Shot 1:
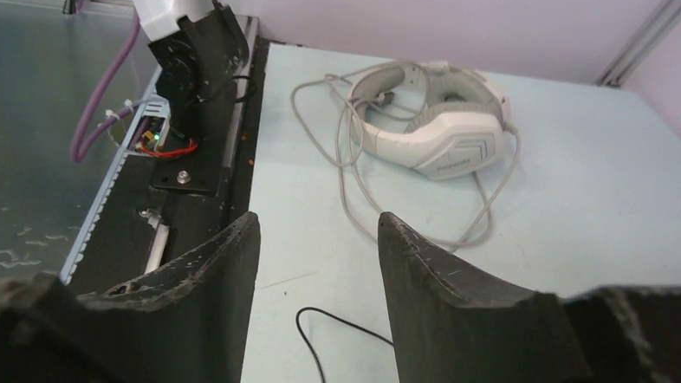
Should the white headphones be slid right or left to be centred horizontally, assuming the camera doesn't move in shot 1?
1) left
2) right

1

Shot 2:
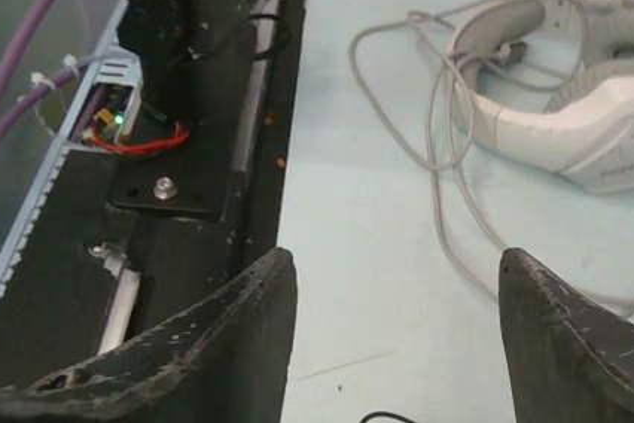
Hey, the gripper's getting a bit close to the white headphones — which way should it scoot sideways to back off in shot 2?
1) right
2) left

2

